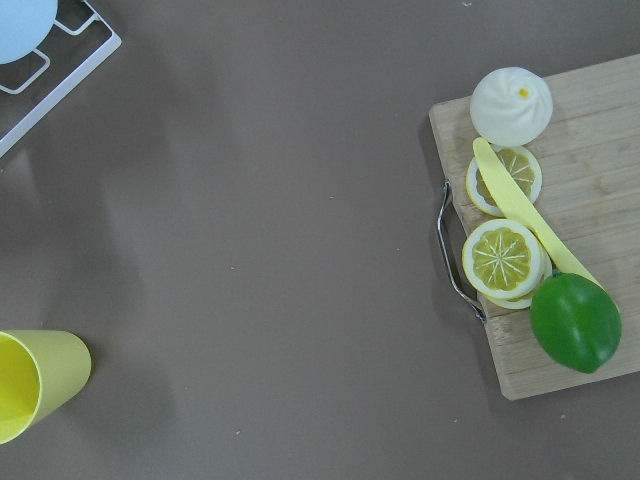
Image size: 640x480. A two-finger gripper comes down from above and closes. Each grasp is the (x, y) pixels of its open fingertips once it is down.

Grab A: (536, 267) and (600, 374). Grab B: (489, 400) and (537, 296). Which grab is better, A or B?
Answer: A

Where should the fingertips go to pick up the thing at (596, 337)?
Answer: [[556, 381], [571, 260]]

